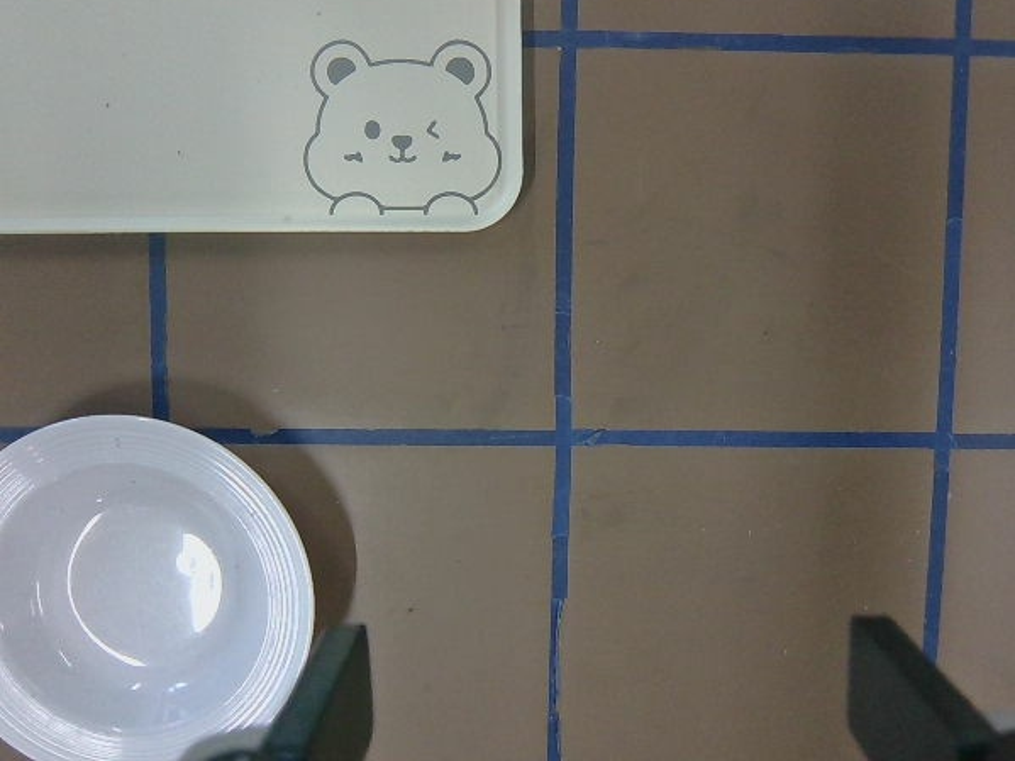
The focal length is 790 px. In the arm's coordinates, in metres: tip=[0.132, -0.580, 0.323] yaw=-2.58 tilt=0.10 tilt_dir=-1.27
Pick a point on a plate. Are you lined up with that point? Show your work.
Plate: pixel (156, 583)
Where the gripper would land: (555, 437)
Error right in the picture: about -0.247 m
Error up in the picture: about -0.082 m
Picture right, in the arm's axes = (cos(yaw), sin(yaw)) = (cos(-2.58), sin(-2.58)) = (-0.846, -0.533)
Picture up, in the arm's axes = (-sin(yaw), cos(yaw)) = (0.533, -0.846)
Move = error right * picture right + error up * picture up = -0.247 * (-0.846, -0.533) + (-0.082) * (0.533, -0.846) = (0.165, 0.201) m
Goal = tip + move = (0.132, -0.580) + (0.165, 0.201) = (0.297, -0.379) m
Distance to move = sqrt(0.165^2 + 0.201^2) = 0.260 m
Lined up (within 0.02 m)? 0.260 >= 0.02, so no
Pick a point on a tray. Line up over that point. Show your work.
Tray: pixel (227, 90)
Where the gripper would land: (555, 437)
Error right in the picture: about -0.187 m
Error up in the picture: about 0.212 m
Picture right, in the arm's axes = (cos(yaw), sin(yaw)) = (cos(-2.58), sin(-2.58)) = (-0.846, -0.533)
Picture up, in the arm's axes = (-sin(yaw), cos(yaw)) = (0.533, -0.846)
Move = error right * picture right + error up * picture up = -0.187 * (-0.846, -0.533) + 0.212 * (0.533, -0.846) = (0.271, -0.080) m
Goal = tip + move = (0.132, -0.580) + (0.271, -0.080) = (0.403, -0.660) m
Distance to move = sqrt(0.271^2 + (-0.080)^2) = 0.283 m
Lined up before moving (within 0.02 m)? 0.283 >= 0.02, so no
